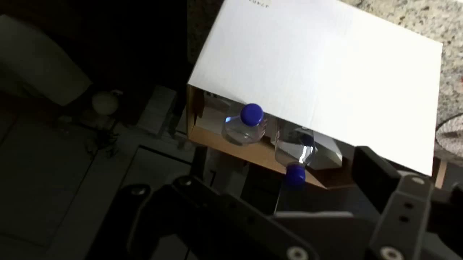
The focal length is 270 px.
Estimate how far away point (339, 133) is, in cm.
38.8
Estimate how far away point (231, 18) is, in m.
0.408
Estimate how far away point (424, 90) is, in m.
0.446
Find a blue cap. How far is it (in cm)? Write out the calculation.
Position in the image: (251, 111)
Edge pixels: (240, 115), (263, 115)
Size in the image = 263 - 240 = 23 px
Actual size: about 3.0 cm
Depth = focal length * actual size / size in the image = 270 * 3.0 / 23 = 35.2 cm
